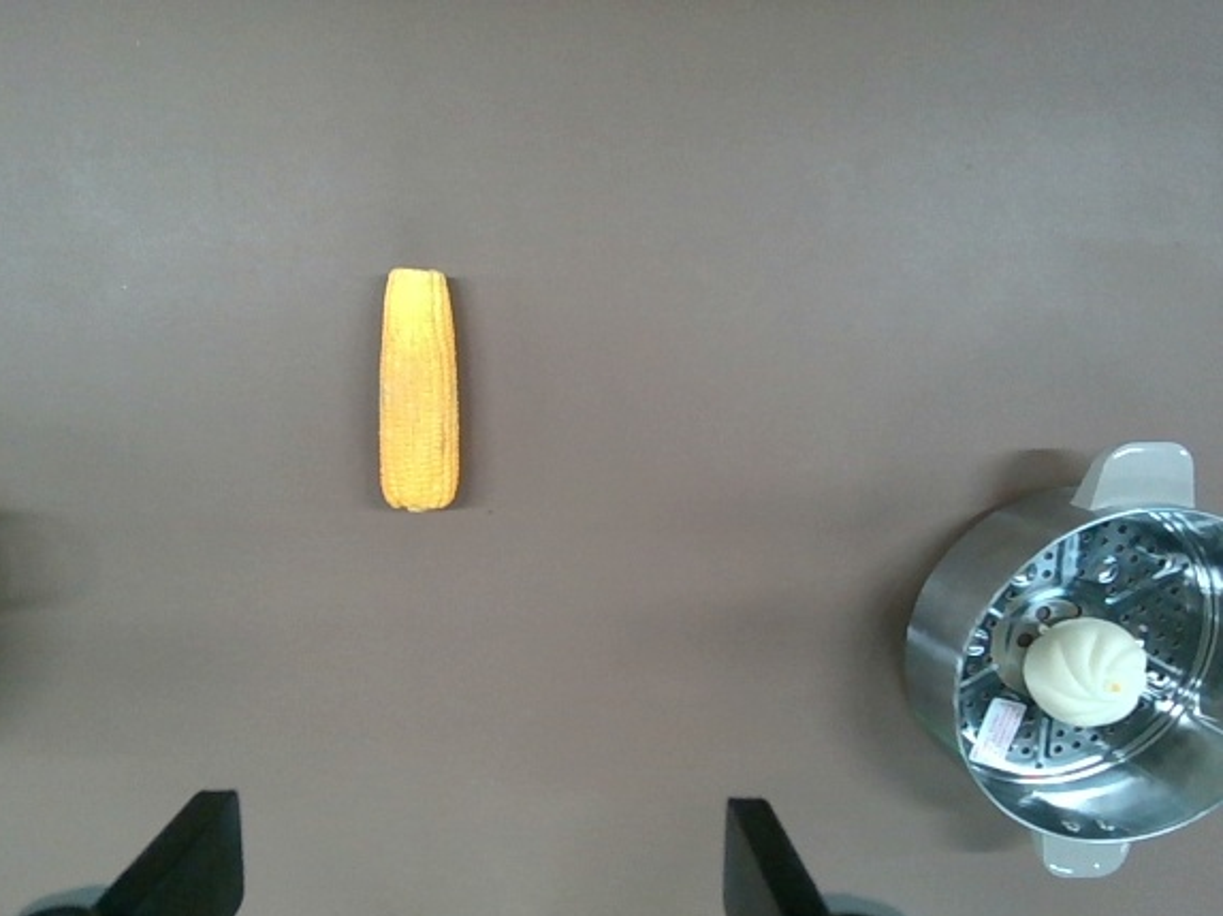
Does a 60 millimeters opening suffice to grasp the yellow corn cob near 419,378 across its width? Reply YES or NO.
YES
